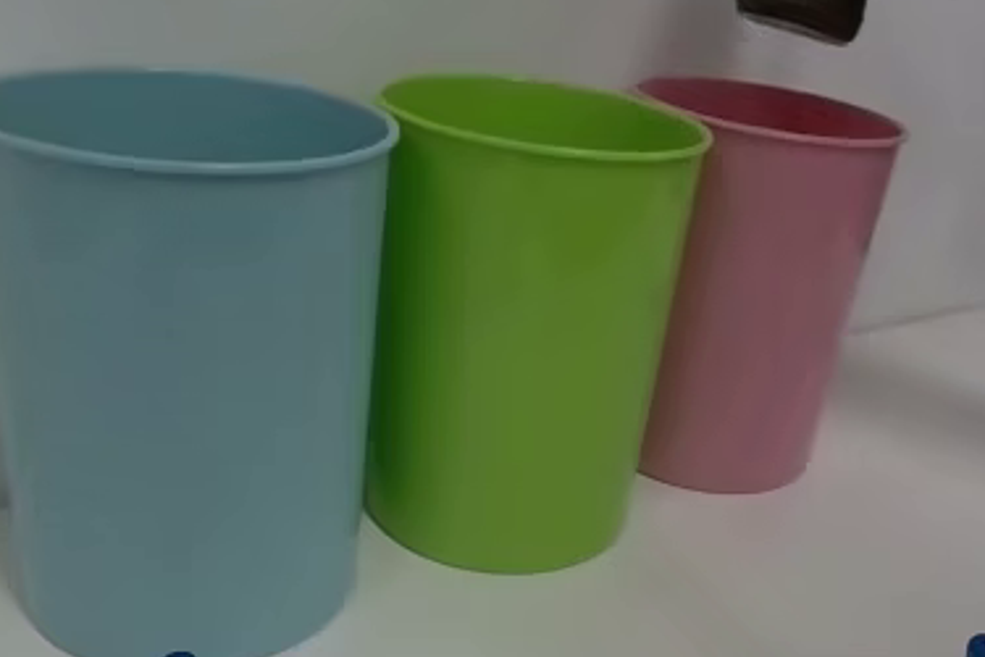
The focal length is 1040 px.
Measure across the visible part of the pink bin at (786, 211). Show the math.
Physical size ≈ 24.7 cm
Opposite edges: (770, 88), (770, 487)
Size in the image = 487 - 88 = 399 px
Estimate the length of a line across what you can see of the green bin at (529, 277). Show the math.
Physical size ≈ 25.5 cm
Opposite edges: (484, 569), (550, 85)
Size in the image = √((550 - 484)² + (569 - 85)²) = 488 px
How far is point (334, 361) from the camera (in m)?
0.402
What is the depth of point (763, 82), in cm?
66.9
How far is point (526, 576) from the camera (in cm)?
50.3
